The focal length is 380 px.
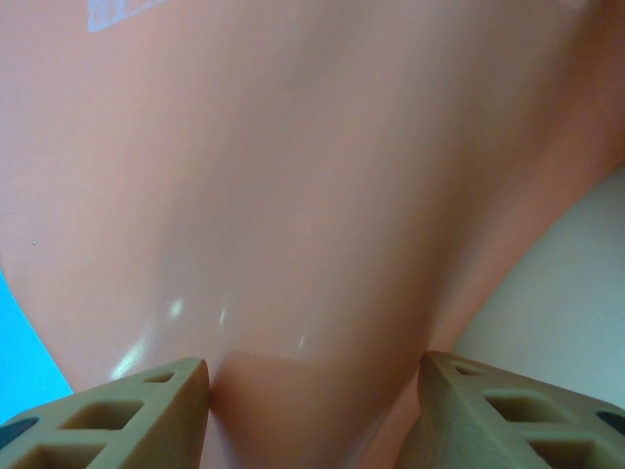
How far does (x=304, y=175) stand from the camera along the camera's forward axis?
8.6cm

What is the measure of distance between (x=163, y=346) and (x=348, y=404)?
5.6 cm

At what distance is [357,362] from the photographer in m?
0.079

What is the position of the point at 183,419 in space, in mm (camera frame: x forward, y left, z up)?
(76, 25, -38)

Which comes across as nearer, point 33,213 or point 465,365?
point 465,365

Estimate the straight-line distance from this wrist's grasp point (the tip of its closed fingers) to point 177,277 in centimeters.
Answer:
4.5

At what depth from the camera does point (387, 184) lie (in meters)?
0.079

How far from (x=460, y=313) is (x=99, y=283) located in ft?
0.365

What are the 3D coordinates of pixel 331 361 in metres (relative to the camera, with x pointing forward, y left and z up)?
(0.079, -0.005, -0.027)

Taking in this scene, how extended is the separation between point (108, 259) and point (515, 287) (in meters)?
0.126

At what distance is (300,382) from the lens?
0.080 meters

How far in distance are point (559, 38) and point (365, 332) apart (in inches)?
2.75

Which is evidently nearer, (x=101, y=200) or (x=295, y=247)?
(x=295, y=247)

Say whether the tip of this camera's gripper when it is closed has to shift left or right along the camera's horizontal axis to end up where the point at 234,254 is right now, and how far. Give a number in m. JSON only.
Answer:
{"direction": "left", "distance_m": 0.019}

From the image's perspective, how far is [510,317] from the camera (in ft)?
0.372

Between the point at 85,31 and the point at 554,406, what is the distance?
17.4 cm

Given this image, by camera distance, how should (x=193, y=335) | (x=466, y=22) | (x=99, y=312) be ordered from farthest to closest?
(x=99, y=312) > (x=193, y=335) > (x=466, y=22)

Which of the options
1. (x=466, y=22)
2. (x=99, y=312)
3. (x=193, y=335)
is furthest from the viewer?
(x=99, y=312)

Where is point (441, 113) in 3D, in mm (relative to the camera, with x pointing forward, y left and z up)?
(77, -27, 24)

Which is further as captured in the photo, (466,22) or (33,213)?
(33,213)

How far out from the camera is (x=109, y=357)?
123 millimetres

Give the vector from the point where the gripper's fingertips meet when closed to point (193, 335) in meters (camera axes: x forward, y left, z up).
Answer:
(0.004, 0.030, 0.008)

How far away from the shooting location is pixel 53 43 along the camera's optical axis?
0.143 metres

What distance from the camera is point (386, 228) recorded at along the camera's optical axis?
0.079 metres

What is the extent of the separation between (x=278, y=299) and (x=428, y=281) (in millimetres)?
32

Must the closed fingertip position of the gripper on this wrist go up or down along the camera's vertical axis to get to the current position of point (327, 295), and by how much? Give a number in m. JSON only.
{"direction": "up", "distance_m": 0.021}

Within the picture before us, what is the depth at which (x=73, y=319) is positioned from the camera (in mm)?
133
